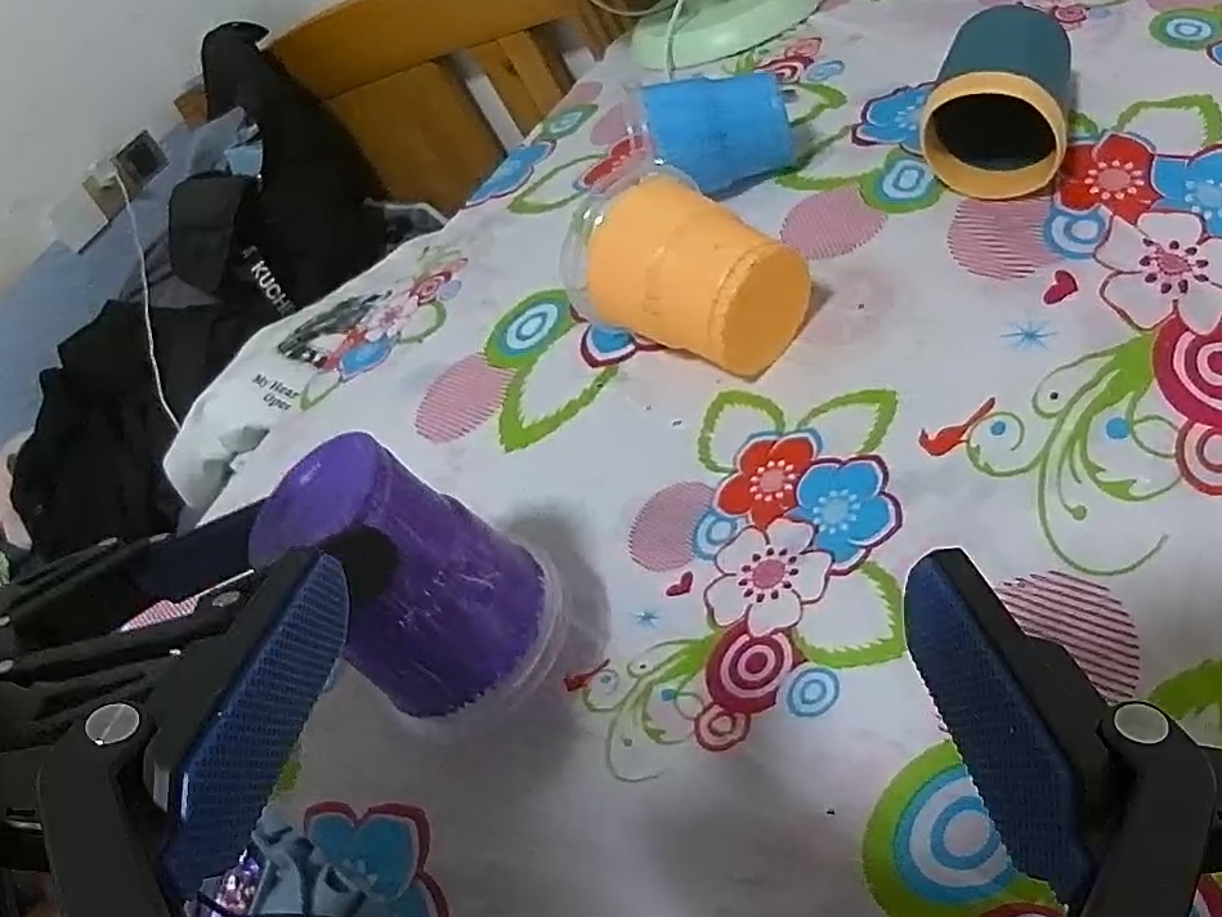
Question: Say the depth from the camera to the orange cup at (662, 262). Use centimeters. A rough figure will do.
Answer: The camera is 30 centimetres from the orange cup at (662, 262).

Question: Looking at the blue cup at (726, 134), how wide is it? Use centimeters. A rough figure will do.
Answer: It's about 7 centimetres across.

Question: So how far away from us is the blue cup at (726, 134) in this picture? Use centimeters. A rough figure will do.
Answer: It's about 39 centimetres away.

